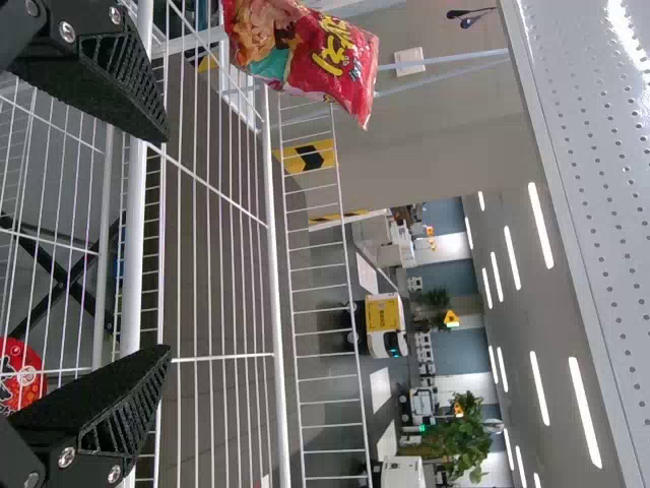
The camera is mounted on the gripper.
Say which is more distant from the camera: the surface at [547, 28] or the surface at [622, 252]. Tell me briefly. The surface at [547, 28].
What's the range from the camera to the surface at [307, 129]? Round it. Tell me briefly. Maybe 1.8 meters.
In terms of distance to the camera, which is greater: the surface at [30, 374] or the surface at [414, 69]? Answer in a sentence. I'd go with the surface at [414, 69].
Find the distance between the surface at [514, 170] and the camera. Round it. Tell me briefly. 2.0 meters or so.
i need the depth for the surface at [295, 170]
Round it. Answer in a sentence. The surface at [295, 170] sits about 1.8 meters away.
